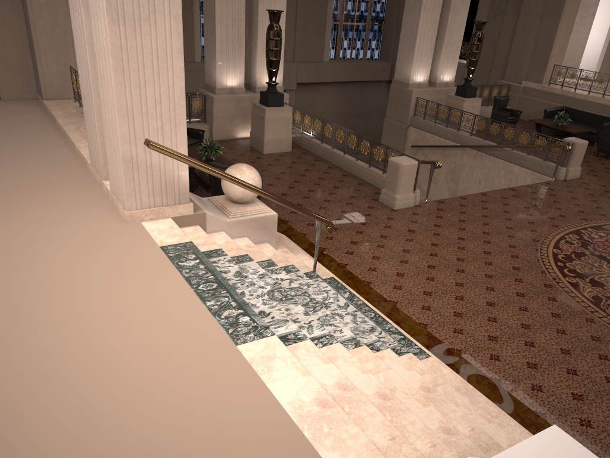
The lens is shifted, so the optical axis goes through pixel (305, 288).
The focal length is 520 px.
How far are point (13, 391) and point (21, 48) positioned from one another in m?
8.90

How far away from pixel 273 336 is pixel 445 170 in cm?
1148

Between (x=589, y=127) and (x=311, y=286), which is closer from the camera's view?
(x=311, y=286)

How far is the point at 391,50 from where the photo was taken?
21.8 metres

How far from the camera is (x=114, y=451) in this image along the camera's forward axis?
2.94m

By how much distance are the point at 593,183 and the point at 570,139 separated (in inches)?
42.8

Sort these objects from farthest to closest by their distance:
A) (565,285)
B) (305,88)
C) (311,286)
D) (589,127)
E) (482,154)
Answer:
(305,88)
(589,127)
(482,154)
(565,285)
(311,286)

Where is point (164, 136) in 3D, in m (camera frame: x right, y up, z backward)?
(-1.44, 1.56, -5.37)

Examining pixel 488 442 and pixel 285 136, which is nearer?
pixel 488 442

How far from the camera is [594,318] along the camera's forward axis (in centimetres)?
648

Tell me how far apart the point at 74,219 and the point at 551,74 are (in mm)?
15746

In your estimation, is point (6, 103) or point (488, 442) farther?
point (6, 103)

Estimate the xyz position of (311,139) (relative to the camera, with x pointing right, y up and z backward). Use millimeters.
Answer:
(155, 3381, -11886)

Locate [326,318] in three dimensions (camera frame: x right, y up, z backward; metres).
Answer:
(0.20, -0.28, -4.97)

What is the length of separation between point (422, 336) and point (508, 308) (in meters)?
1.43

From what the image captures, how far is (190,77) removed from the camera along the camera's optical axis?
1778 centimetres

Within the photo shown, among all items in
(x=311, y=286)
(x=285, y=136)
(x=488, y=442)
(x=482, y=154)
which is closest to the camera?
(x=488, y=442)

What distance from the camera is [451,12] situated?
14.3m

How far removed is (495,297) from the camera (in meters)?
6.75

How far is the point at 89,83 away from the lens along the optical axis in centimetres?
580

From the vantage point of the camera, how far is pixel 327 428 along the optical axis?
3210mm

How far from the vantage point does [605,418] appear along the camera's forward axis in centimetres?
491

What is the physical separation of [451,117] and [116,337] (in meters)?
12.2
